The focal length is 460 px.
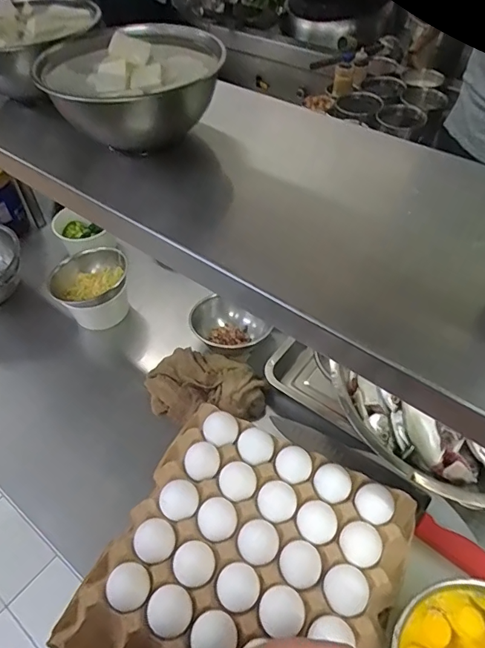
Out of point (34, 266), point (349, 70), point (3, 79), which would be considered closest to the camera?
point (3, 79)

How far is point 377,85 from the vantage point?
1.663 m

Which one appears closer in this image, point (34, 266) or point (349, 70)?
point (34, 266)

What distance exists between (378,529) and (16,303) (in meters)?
0.872

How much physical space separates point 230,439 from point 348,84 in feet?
4.909

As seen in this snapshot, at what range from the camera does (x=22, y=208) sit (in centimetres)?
113.3

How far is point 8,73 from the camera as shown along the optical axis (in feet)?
1.757

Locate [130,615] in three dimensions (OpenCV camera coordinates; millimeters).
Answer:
(-107, 278, 439)

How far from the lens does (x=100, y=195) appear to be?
54.4cm

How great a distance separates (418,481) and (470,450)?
162mm

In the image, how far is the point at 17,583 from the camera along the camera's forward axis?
4.589 ft

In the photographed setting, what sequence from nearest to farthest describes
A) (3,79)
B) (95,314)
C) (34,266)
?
(3,79), (95,314), (34,266)

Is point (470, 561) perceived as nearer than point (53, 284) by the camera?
Yes

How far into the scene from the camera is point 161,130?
0.436 m

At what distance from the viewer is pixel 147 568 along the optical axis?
0.465m

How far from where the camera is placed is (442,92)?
1.632m

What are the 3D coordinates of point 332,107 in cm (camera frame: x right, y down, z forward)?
(30.7, -73.8, 156.8)

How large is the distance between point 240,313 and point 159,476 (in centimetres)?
41.9

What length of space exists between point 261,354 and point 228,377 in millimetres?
98

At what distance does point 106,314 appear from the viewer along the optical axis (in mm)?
914

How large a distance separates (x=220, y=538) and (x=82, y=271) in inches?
24.64

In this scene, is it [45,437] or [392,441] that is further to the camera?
[45,437]

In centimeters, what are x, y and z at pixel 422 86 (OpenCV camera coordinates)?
(64.8, -85.5, 165.5)
